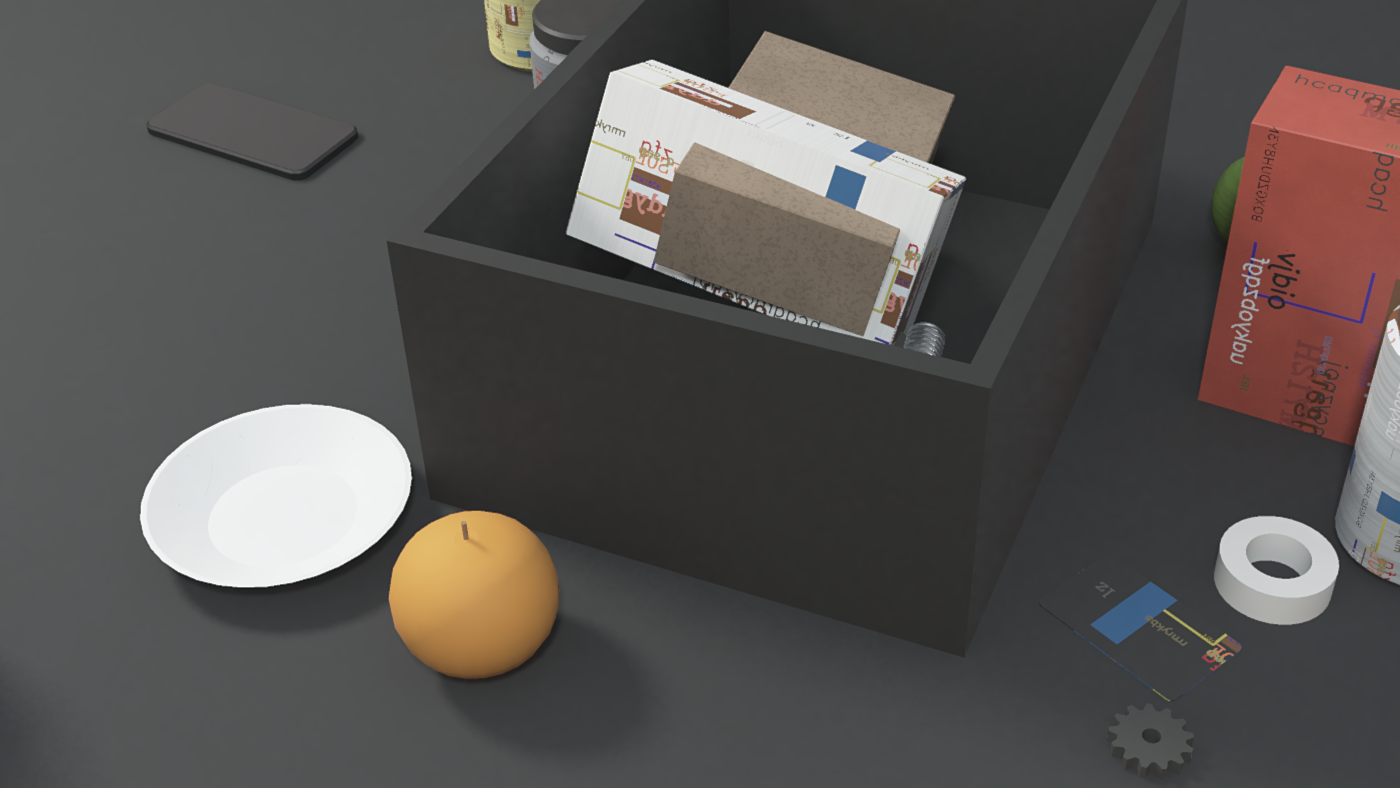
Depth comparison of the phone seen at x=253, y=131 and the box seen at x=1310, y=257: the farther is the phone.
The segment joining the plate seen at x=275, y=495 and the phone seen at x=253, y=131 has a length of 378 millimetres.
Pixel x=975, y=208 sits 1173 millimetres from the camera.
